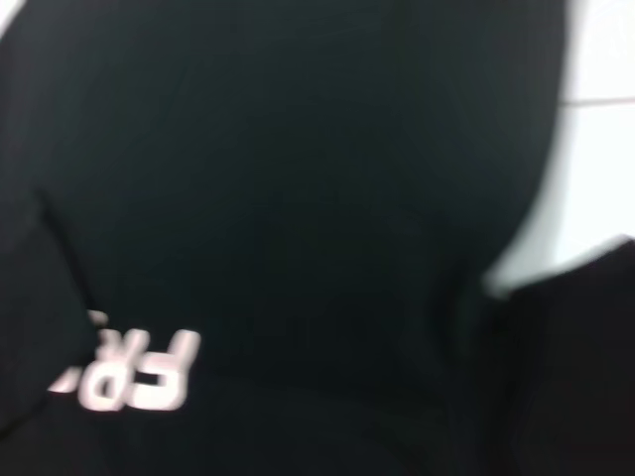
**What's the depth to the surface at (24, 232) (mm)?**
~447mm

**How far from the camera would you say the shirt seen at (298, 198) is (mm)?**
~368mm

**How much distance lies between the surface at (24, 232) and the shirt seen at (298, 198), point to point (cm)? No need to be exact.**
~22cm

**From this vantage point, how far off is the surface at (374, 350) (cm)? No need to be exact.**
~30cm

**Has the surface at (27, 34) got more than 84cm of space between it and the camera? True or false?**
False

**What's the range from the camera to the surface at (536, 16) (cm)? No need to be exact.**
~36cm

